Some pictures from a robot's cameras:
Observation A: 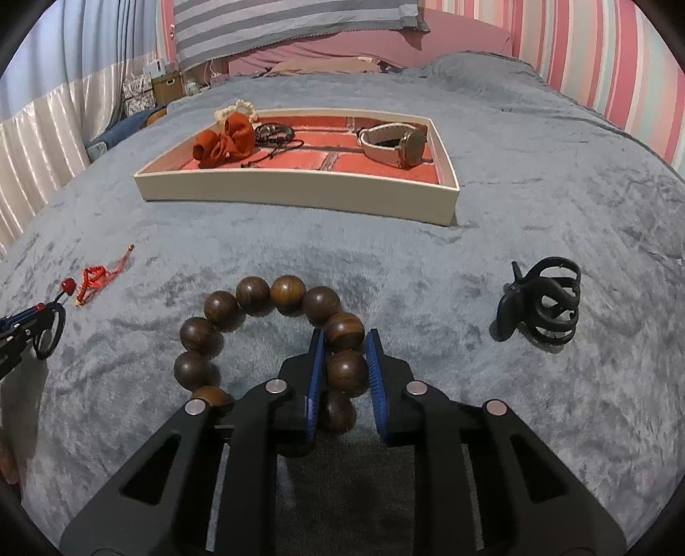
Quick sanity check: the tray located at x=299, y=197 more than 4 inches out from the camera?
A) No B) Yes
B)
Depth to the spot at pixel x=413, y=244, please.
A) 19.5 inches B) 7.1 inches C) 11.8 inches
B)
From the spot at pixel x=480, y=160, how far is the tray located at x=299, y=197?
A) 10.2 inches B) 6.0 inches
A)
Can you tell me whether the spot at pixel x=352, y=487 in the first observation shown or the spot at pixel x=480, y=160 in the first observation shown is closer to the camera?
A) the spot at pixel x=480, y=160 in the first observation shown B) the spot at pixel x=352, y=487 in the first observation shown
B)
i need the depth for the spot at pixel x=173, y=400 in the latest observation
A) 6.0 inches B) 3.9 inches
B)
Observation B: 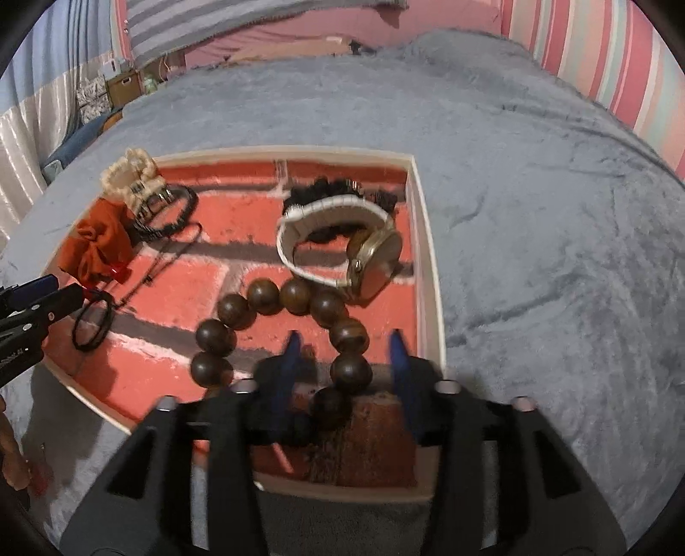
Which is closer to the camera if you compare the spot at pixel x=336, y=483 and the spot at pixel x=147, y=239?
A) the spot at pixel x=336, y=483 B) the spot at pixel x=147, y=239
A)
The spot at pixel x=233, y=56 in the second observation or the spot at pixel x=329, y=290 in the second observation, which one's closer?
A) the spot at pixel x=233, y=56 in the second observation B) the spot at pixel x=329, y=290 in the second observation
B)
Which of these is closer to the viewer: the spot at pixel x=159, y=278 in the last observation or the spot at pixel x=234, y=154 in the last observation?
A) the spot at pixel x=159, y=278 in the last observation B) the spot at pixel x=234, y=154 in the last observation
A)
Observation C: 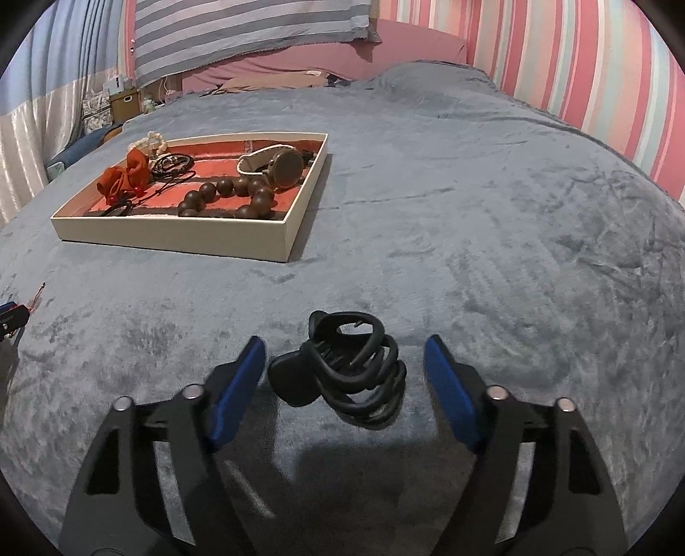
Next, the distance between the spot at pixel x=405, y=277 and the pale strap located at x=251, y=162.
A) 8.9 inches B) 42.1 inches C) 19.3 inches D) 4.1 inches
A)
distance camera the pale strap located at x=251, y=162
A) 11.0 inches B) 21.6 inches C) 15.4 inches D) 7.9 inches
A)
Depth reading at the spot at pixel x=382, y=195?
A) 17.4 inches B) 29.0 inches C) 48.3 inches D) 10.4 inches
D)
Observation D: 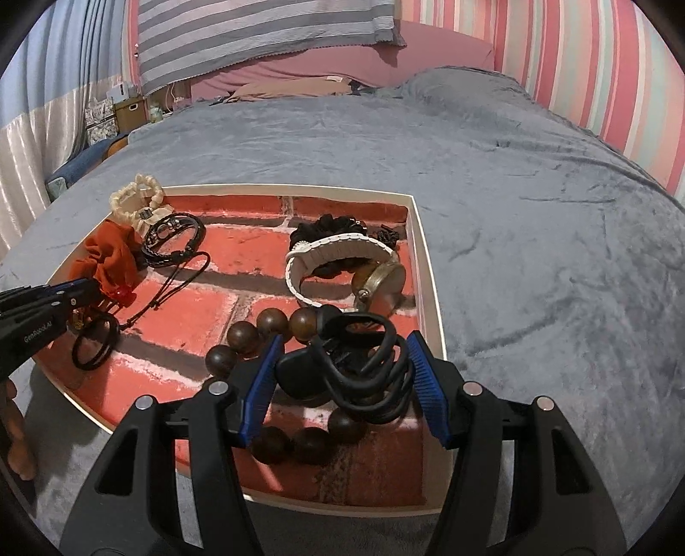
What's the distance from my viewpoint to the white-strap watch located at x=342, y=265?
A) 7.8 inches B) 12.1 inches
A)
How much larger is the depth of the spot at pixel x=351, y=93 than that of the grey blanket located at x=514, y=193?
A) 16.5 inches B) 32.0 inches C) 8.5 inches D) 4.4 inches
B)
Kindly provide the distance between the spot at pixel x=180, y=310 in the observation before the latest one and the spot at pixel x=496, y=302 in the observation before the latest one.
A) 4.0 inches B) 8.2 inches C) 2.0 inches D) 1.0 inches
B)
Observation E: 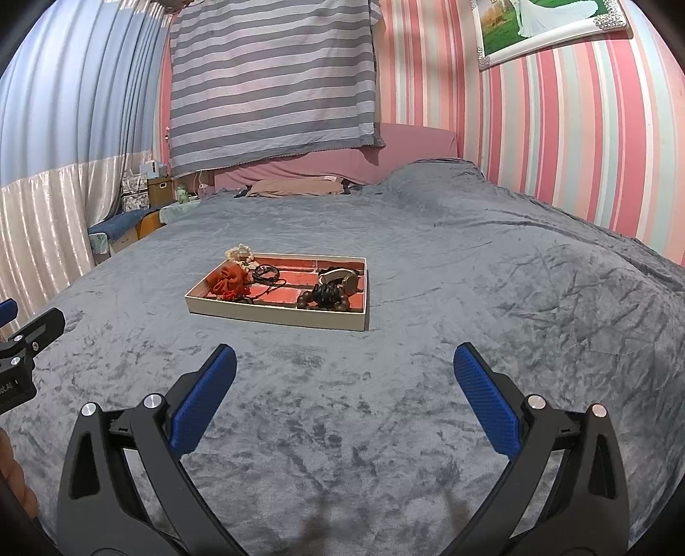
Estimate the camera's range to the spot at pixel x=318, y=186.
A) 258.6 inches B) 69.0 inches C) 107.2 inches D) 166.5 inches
B)
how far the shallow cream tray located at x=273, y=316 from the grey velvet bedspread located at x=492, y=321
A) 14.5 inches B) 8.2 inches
A)
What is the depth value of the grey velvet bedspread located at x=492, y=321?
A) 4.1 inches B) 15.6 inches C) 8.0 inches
B)
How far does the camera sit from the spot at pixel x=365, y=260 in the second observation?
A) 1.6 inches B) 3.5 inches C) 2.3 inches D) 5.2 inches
D)
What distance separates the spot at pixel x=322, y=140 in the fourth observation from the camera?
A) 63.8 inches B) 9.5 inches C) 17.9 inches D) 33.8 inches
C)
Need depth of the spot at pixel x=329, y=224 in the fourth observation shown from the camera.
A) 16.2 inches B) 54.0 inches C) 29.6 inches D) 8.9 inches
D)
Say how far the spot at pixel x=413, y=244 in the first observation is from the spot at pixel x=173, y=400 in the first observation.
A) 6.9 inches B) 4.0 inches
A)
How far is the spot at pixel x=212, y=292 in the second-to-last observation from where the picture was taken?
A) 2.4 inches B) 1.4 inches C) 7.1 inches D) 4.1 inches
C)
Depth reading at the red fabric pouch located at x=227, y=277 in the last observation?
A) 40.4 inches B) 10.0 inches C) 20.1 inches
C)
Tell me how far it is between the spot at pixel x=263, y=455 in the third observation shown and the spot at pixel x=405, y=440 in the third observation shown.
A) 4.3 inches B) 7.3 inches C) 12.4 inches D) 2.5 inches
D)
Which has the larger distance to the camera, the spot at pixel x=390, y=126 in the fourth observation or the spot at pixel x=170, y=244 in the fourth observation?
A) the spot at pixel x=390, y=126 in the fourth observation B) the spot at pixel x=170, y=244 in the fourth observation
A)
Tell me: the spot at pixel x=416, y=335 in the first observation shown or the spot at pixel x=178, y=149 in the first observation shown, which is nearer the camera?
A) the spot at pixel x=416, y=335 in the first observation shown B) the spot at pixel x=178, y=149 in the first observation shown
A)
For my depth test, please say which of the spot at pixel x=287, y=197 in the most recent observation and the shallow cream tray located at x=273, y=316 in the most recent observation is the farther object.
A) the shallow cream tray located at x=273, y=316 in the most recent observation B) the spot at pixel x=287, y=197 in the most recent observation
B)
